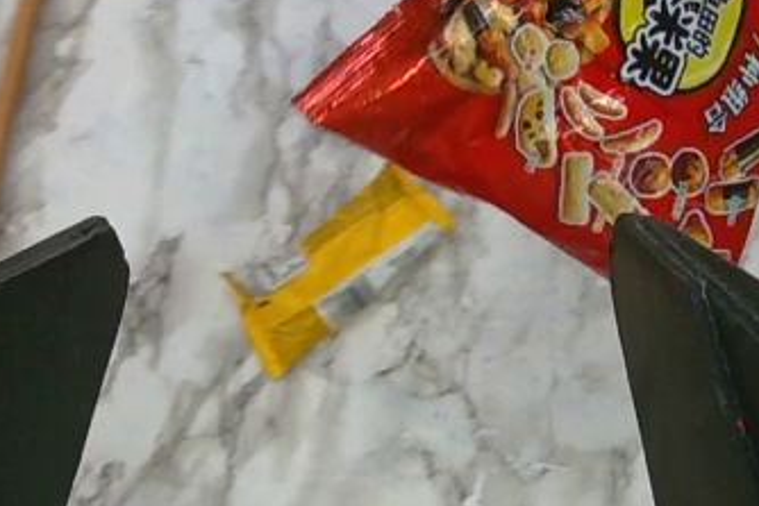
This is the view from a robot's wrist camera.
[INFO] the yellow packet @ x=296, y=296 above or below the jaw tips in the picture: below
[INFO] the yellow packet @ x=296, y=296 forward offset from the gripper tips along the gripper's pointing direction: 14.5 cm
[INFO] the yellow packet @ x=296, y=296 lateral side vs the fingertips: left
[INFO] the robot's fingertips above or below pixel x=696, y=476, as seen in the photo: above
